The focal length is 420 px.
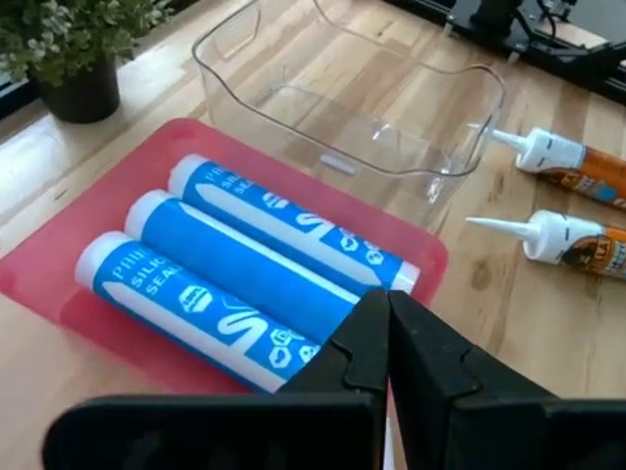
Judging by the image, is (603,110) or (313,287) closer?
(313,287)

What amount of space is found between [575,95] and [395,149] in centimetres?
32.8

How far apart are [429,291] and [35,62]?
328mm

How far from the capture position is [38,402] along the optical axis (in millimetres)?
299

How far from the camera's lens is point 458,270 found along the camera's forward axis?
0.39m

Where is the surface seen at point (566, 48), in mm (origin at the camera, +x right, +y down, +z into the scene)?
(391, -287, 614)

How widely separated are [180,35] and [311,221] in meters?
0.36

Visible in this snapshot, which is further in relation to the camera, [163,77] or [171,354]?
[163,77]

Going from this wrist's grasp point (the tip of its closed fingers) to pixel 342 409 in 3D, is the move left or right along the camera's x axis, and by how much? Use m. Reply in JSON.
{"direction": "left", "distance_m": 0.019}

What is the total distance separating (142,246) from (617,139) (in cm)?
59.9

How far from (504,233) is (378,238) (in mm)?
161

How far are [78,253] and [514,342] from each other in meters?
0.36

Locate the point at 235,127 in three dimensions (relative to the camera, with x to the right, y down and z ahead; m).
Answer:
(-0.083, -0.116, 0.468)

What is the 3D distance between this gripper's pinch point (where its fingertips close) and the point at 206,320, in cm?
20.8

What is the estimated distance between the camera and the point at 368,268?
0.32 m

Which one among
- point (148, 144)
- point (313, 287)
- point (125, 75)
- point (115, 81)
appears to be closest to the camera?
point (313, 287)

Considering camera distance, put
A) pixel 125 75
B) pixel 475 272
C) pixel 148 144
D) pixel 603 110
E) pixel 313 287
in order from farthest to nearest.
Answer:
pixel 603 110, pixel 125 75, pixel 475 272, pixel 148 144, pixel 313 287

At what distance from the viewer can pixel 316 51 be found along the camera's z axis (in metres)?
0.57

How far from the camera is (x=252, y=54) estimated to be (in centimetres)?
54.9

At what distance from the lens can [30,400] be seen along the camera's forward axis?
300 millimetres

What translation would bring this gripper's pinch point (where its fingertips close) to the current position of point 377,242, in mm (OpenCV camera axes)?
(33, -14, 242)

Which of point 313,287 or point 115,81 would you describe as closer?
point 313,287

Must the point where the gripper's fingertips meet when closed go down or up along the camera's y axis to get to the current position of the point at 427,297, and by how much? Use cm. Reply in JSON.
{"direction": "down", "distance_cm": 2.7}

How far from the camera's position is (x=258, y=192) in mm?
356

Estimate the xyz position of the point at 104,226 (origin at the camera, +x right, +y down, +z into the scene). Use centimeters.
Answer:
(-15.8, -0.6, 33.8)

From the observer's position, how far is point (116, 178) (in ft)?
1.10

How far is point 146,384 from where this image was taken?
31.1 cm
